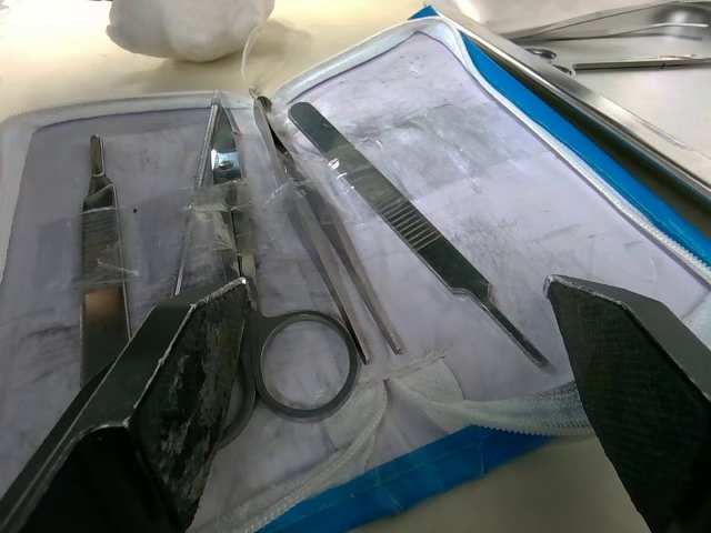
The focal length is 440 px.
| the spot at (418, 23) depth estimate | 19.6 cm |
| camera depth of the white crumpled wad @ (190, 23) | 20.4 cm |
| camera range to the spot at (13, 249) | 12.6 cm |
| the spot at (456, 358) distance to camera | 9.7 cm |
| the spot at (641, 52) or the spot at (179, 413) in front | the spot at (179, 413) |
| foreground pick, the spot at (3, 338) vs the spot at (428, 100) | the spot at (3, 338) |
